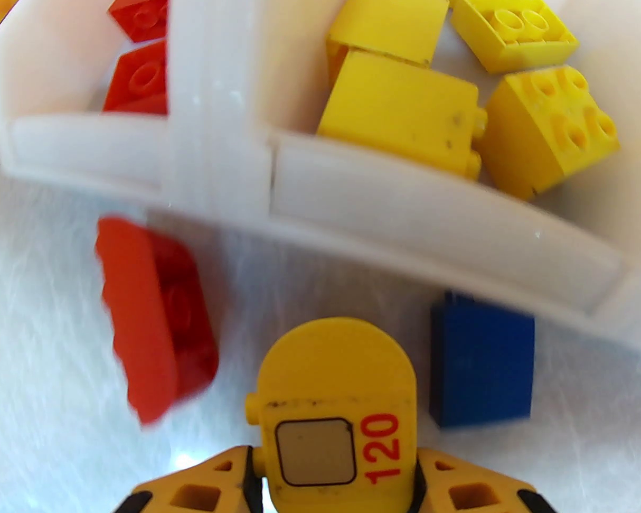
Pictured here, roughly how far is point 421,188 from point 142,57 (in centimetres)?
11.7

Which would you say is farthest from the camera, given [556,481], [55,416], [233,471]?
[55,416]

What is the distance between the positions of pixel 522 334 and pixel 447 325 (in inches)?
0.99

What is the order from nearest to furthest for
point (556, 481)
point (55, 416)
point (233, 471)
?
1. point (233, 471)
2. point (556, 481)
3. point (55, 416)

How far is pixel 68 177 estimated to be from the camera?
95 millimetres

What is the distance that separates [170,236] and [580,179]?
15.1cm

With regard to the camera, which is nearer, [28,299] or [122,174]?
[122,174]

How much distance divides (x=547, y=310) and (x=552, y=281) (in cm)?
1.0

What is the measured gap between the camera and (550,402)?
0.333 feet

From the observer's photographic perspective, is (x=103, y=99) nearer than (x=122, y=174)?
No

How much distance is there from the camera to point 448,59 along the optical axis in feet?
0.396

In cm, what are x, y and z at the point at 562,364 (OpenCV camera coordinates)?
(9.0, 3.9, 10.3)

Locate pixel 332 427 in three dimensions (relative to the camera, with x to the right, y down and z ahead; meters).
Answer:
(0.003, 0.039, 0.075)

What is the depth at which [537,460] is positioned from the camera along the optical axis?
0.322 feet

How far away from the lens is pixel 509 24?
0.101m

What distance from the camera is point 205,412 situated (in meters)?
0.111

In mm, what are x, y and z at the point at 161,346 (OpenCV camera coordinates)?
(-42, 23, 84)

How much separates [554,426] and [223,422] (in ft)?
0.408

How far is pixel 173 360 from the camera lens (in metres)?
0.084

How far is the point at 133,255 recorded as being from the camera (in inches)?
3.48

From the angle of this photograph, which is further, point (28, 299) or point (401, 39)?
point (28, 299)

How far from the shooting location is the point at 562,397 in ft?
0.332

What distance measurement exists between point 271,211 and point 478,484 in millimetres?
81
